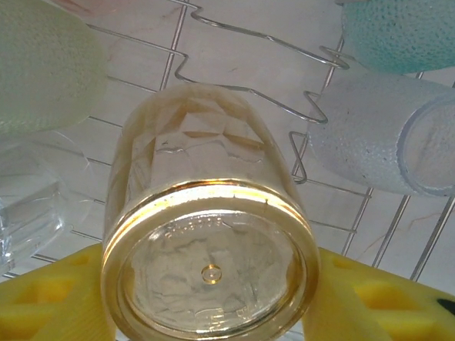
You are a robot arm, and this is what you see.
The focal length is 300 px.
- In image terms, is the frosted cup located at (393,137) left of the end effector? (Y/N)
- N
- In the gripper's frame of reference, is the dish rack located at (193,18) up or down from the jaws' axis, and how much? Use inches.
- 2.5 inches up
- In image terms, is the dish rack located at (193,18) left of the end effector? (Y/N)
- Y
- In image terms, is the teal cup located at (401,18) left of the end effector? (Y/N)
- N
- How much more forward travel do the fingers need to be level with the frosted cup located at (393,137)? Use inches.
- approximately 2.6 inches
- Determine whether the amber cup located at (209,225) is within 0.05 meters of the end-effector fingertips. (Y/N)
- Y
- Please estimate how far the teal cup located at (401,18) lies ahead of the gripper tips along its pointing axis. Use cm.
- approximately 9.7 centimeters
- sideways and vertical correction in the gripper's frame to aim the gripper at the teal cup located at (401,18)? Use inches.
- 3.7 inches right; 2.6 inches up
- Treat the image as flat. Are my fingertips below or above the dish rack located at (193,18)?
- below
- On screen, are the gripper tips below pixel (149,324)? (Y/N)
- N
